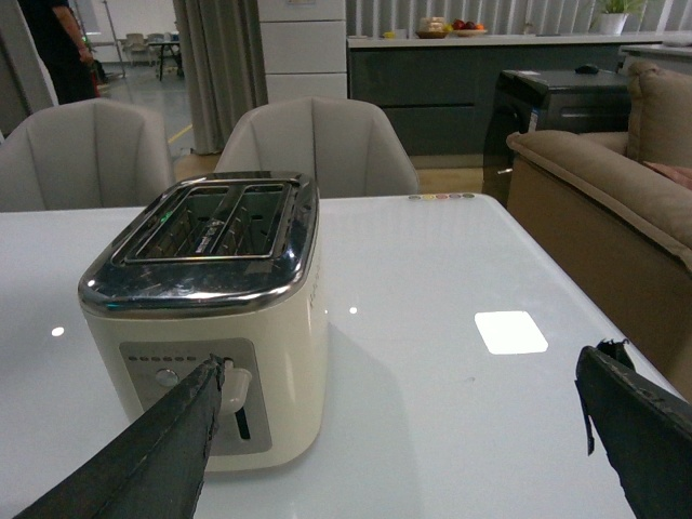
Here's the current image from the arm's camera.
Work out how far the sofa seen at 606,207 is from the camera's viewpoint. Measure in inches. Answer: Estimated at 47 inches.
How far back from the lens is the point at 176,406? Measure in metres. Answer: Depth: 0.08 metres.
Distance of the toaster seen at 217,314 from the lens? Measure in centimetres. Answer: The depth is 25 centimetres.
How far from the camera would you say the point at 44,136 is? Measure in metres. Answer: Around 1.03 metres.
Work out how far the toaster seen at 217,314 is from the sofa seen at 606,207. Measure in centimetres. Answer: Roughly 126 centimetres in a straight line.
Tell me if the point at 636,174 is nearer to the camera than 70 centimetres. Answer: no
